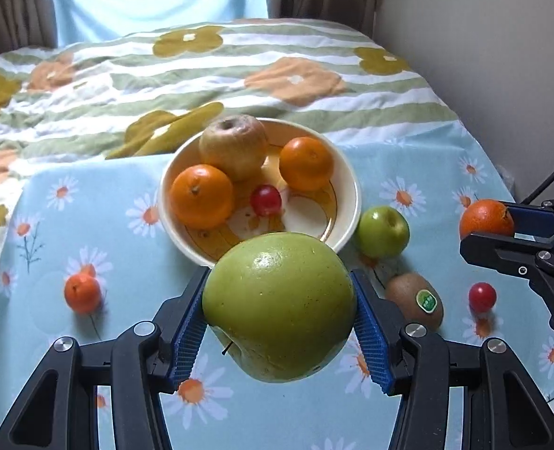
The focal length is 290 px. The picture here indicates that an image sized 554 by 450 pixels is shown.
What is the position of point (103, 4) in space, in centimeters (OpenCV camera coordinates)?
(-86.6, -105.1, 91.5)

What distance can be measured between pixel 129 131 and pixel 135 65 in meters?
0.344

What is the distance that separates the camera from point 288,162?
0.279 metres

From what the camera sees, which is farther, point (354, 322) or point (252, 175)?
point (252, 175)

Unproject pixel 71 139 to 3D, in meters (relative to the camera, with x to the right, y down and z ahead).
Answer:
(-0.546, -0.212, 0.601)

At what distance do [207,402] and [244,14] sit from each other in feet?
5.249

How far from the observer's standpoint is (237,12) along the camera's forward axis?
3.913ft

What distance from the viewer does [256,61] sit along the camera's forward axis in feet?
2.642

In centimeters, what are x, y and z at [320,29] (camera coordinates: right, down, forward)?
(17.6, -79.4, 98.6)

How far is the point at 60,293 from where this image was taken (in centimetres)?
23.1

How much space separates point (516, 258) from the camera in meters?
0.103

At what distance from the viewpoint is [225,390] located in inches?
8.11

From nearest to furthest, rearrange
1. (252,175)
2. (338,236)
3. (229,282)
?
(229,282) < (338,236) < (252,175)

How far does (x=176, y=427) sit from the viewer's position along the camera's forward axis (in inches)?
7.24

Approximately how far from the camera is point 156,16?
1073 mm

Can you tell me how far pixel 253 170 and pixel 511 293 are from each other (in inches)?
13.19

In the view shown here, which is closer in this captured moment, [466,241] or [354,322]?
[354,322]

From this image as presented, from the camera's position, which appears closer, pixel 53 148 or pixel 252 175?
pixel 252 175

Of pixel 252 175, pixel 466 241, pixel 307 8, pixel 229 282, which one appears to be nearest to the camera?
pixel 229 282

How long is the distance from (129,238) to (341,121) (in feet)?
1.878

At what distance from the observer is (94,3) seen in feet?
2.928

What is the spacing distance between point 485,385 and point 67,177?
0.430 m

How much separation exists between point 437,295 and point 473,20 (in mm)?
973
